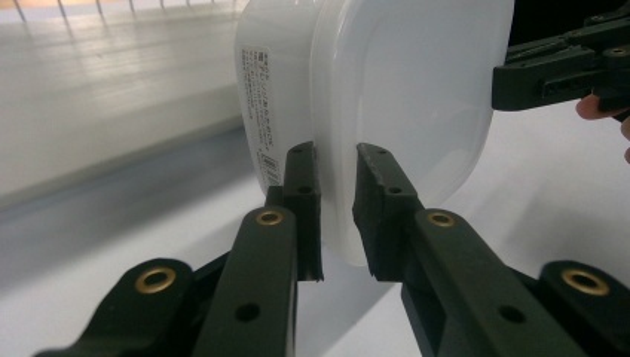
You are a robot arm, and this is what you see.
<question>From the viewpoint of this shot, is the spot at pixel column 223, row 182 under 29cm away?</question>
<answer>yes</answer>
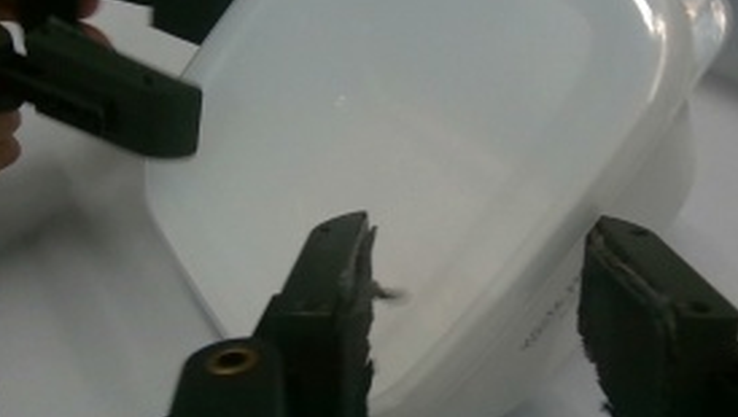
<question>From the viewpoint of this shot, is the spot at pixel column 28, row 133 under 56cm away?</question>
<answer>yes</answer>
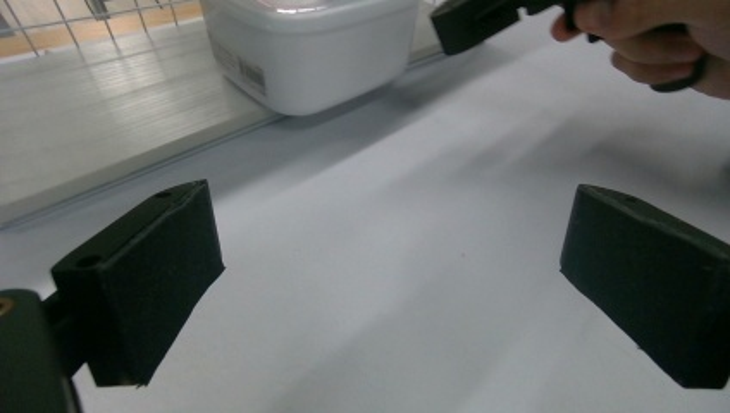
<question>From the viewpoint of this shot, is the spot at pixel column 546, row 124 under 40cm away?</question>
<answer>yes</answer>
